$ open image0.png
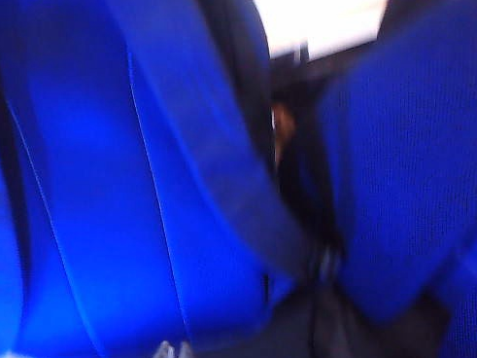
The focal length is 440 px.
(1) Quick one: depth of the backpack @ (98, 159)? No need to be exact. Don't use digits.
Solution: fifteen inches
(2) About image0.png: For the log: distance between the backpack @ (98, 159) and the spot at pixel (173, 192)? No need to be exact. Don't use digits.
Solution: three inches
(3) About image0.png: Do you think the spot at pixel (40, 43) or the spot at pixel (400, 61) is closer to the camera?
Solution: the spot at pixel (40, 43)
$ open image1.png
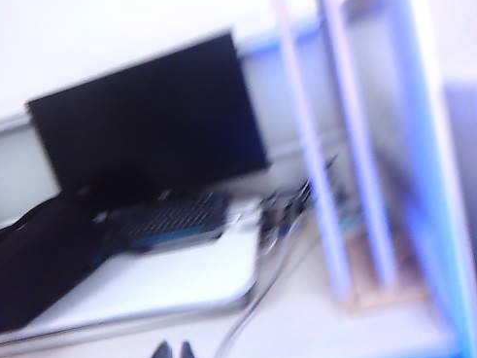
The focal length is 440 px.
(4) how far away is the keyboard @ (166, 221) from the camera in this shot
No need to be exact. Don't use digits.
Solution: forty-one inches
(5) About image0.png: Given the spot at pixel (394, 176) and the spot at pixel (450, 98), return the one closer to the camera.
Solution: the spot at pixel (450, 98)
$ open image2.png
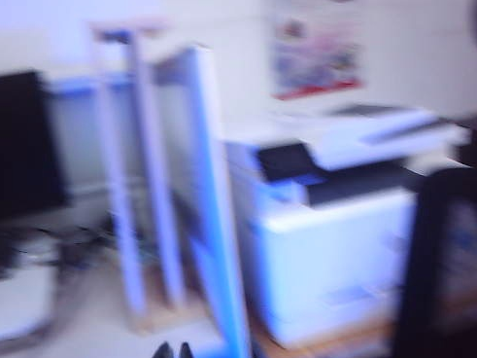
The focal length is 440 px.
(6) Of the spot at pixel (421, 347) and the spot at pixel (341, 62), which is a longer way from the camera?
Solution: the spot at pixel (341, 62)
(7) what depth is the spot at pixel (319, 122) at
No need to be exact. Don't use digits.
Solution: thirty-two inches
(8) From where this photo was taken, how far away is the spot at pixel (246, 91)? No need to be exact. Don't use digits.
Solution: fifty-two inches
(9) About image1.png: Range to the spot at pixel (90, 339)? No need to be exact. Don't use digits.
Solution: thirty-two inches
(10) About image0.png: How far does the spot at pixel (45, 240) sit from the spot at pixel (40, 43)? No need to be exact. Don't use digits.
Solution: seven inches
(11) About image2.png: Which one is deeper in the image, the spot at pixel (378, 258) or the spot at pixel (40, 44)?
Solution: the spot at pixel (40, 44)
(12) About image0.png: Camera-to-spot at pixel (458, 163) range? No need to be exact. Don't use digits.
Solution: fourteen inches
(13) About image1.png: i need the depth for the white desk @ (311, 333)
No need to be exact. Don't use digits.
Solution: twenty-six inches
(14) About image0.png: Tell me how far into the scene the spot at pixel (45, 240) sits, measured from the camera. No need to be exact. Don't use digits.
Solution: sixteen inches
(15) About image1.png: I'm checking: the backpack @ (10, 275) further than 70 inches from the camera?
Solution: no
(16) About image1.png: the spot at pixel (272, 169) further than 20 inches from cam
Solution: yes
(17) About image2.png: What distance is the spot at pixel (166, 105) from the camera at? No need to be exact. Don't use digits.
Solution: thirty-three inches
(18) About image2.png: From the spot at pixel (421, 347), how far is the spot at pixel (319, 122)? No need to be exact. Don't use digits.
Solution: sixteen inches
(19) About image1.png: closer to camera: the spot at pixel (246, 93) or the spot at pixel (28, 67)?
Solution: the spot at pixel (246, 93)
